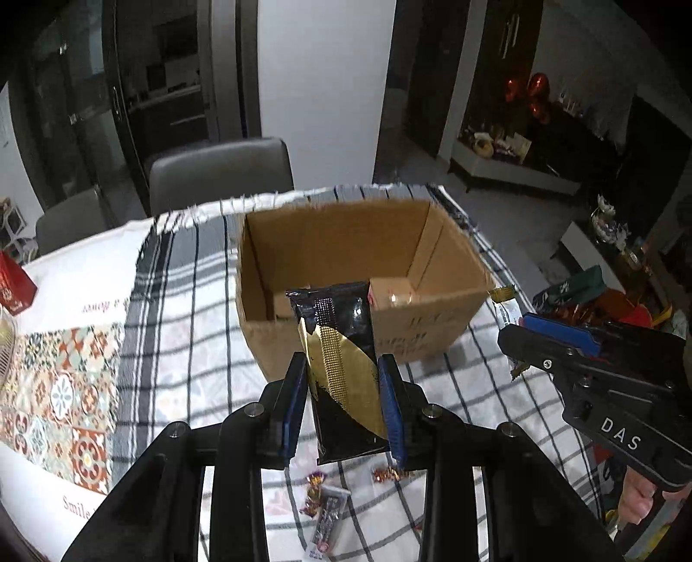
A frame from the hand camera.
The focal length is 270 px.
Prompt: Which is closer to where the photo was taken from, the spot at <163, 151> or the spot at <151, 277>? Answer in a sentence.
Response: The closer one is the spot at <151, 277>.

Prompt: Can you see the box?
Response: Yep

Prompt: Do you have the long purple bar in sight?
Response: Nope

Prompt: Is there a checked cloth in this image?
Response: Yep

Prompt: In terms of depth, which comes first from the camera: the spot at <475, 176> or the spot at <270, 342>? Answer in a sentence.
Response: That's the spot at <270, 342>.

